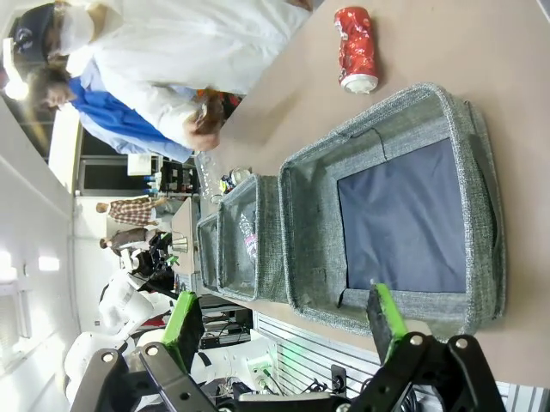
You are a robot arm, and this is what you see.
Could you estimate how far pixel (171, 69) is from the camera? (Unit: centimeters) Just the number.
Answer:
69.8
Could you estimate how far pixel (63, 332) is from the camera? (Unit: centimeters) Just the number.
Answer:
346.8
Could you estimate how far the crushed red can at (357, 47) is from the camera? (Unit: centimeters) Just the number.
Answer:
36.9
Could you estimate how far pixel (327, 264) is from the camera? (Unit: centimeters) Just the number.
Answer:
46.5
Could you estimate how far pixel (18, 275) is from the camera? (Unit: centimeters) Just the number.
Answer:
241.1
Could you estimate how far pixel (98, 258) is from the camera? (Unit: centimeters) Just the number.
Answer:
489.5
